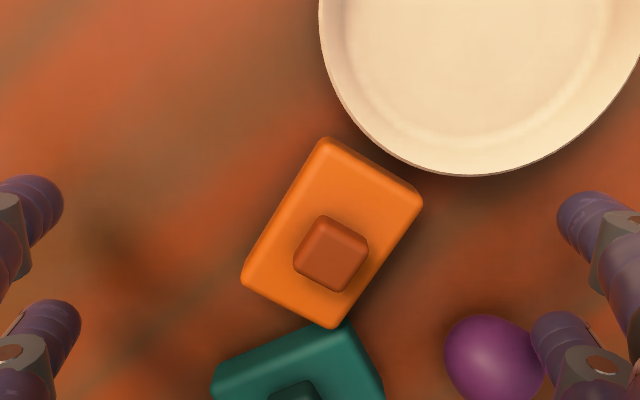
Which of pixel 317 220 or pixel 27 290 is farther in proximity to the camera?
pixel 27 290

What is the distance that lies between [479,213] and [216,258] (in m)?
0.104

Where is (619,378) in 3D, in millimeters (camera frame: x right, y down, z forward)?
(83, 49, 126)

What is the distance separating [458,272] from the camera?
0.183 metres

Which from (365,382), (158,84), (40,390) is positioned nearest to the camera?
(40,390)

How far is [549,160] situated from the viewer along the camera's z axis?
0.552ft

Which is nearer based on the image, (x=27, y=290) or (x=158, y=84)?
(x=158, y=84)

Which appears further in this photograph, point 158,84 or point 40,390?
point 158,84

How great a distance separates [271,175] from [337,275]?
0.150 ft

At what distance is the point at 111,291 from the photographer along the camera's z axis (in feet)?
0.599

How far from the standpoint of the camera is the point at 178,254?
17.8cm

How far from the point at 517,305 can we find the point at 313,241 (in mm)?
99

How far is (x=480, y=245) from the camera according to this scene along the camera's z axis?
179 mm

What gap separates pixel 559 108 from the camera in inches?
5.98

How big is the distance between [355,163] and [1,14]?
126 millimetres

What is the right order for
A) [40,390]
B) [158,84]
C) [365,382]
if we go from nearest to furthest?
[40,390], [158,84], [365,382]

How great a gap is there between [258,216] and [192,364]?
0.244 feet

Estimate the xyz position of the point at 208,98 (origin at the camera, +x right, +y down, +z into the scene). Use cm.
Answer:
(-3.9, -3.5, 15.9)

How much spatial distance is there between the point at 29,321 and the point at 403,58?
145 mm

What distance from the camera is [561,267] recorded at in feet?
0.600

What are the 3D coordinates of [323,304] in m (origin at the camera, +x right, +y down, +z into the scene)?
(0.001, 0.038, 0.166)

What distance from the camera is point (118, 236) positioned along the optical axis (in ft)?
0.574

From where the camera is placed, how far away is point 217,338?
0.191m
